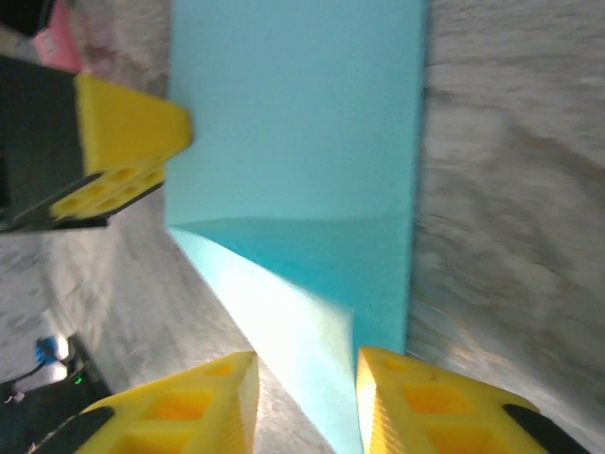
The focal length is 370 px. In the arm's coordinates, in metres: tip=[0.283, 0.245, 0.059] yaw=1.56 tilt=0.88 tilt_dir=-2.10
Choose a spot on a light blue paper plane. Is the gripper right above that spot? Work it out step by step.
Light blue paper plane: at (290, 193)
Where the gripper would land: (400, 327)
Gap right in the picture ≈ -0.038 m
Gap up in the picture ≈ 0.046 m
Picture right, in the arm's axes = (cos(yaw), sin(yaw)) = (cos(1.56), sin(1.56)) = (0.011, 1.000)
Picture up, in the arm's axes = (-sin(yaw), cos(yaw)) = (-1.000, 0.011)
Move = gap right * picture right + gap up * picture up = -0.038 * (0.011, 1.000) + 0.046 * (-1.000, 0.011) = (-0.046, -0.037) m
New position = tip + move = (0.283, 0.245) + (-0.046, -0.037) = (0.237, 0.208) m
Length of the move = sqrt((-0.046)^2 + (-0.037)^2) = 0.059 m
Lined up (within 0.02 m)? 0.059 >= 0.02, so no
